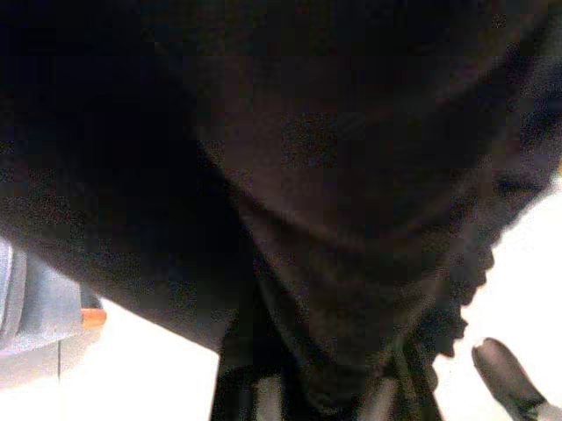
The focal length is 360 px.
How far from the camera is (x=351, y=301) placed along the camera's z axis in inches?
2.32

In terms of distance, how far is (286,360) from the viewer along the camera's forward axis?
0.209 ft

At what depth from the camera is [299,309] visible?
0.203ft

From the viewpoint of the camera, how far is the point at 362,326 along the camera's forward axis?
61 mm

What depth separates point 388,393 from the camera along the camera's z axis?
0.061 metres

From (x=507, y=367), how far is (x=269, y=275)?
63.2cm

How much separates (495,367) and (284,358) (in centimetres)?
62.5

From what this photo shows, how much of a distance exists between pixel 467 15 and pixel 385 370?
0.188ft

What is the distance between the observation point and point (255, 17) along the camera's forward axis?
0.047 meters

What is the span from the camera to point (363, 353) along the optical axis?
0.203 ft

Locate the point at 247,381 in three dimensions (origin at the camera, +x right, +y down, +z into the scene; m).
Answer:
(-0.006, 0.030, 0.060)

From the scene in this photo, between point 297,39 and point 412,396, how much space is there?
0.059 meters

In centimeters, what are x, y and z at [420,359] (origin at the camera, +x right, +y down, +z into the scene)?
(2.5, 2.8, 6.4)

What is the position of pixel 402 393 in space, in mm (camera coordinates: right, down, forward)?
(21, 32, 60)

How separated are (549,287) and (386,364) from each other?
710 millimetres

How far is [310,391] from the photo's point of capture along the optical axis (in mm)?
66

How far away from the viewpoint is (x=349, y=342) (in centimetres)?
6.1

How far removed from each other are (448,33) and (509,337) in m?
0.705
